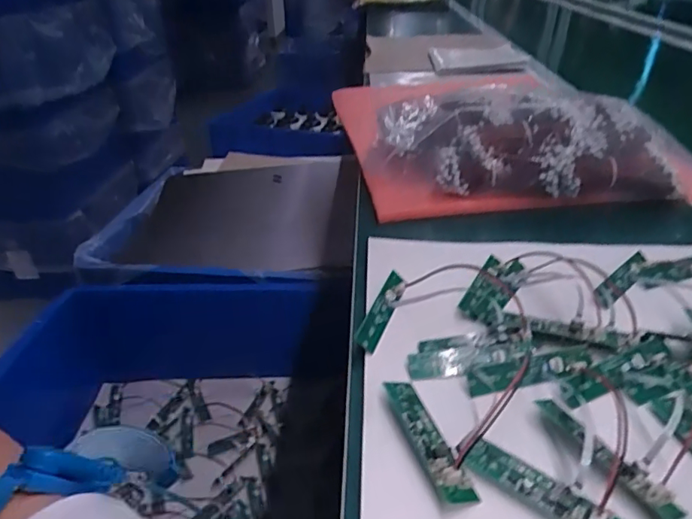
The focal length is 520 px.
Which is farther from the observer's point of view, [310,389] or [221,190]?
[221,190]

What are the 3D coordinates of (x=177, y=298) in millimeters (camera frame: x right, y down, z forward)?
(-241, 55, 748)

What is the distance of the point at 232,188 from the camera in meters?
1.102

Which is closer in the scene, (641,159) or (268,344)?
(641,159)

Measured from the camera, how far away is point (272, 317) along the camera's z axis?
0.745 m

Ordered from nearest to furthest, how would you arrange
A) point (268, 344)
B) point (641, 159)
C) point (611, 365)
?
point (611, 365)
point (641, 159)
point (268, 344)

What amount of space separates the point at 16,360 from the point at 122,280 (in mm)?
180

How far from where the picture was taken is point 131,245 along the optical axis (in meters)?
0.936

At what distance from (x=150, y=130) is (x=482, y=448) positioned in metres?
2.112

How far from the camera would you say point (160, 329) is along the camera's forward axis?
29.49 inches

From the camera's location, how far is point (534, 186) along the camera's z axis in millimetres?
538

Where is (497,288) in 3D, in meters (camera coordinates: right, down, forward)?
(0.118, 0.023, 0.407)

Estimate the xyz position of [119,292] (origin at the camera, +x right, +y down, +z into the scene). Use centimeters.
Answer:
(-33.1, 4.9, 76.6)

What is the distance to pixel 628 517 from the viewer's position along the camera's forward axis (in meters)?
0.248

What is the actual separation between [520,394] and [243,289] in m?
0.509

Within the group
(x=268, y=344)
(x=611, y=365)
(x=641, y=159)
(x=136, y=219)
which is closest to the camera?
(x=611, y=365)

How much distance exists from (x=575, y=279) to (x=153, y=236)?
79.3cm

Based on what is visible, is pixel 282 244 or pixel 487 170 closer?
pixel 487 170

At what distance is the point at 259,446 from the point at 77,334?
0.306m

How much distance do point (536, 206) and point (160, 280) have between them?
547mm

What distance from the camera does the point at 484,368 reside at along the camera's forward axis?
32.9 cm

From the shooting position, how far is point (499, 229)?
20.98 inches

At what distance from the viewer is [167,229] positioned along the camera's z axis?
1.029 metres
